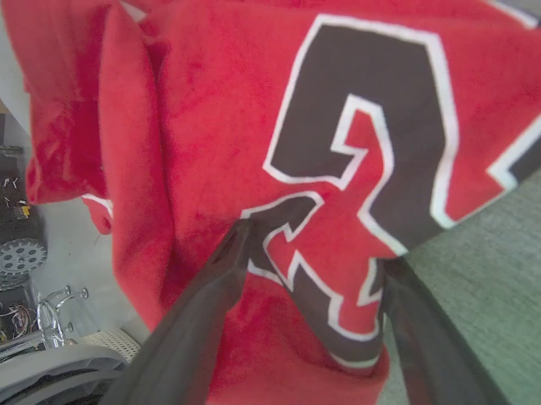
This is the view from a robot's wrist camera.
Along the viewing direction, how far away is the red cloth at (207, 113)? (Unit: centimetres) Roughly is fine.
=> It's 10 cm away.
checking depth order, point (336, 80) or point (267, 287) nearer the camera?
=> Point (336, 80) is in front.
Please compute the straight-line distance between the red cloth at (207, 113) and point (267, 287). (Unit: centimetres) Roughly is fine.
=> I'd say 7 cm.
Guess how far point (473, 241) is from the lens. (Unit: centimetres) Roughly is fine.
=> Estimated at 7 cm.
Estimate how far from the lens point (433, 168) is. (Unit: centimetres) Roughly is fine.
=> 6 cm.
What distance separates point (213, 197) from the camera? (Unit: centimetres) Roughly is fine.
=> Looks like 11 cm.
Which is further off, point (261, 94) or point (426, 233)?
=> point (261, 94)
